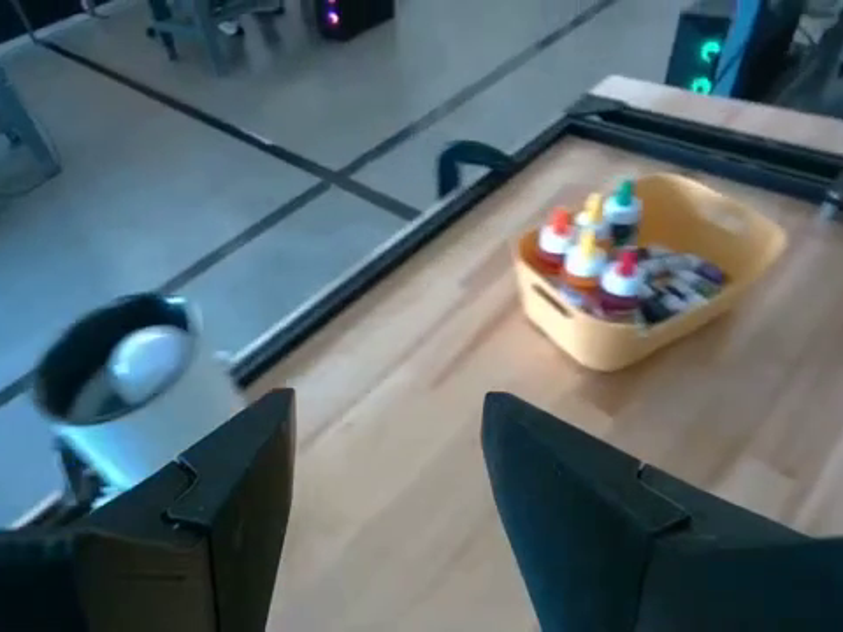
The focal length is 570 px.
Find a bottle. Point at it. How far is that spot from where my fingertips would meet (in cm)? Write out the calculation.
Where the fingertips would meet: pixel (399, 420), depth ~ 11.0 cm
Bottle: pixel (555, 236), depth ~ 49.1 cm
Ahead = object depth - fingertip depth = 49.1 - 11.0 = 38.1 cm
Right of the fingertips ~ 17.1 cm
Down from the fingertips ~ -9.2 cm
Total distance = sqrt(ahead**2 + right**2 + down**2) = sqrt(38.1**2 + 17.1**2 + (-9.2)**2) = 42.8 cm
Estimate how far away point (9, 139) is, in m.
3.353
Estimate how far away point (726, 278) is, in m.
0.531
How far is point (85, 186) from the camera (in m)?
2.971
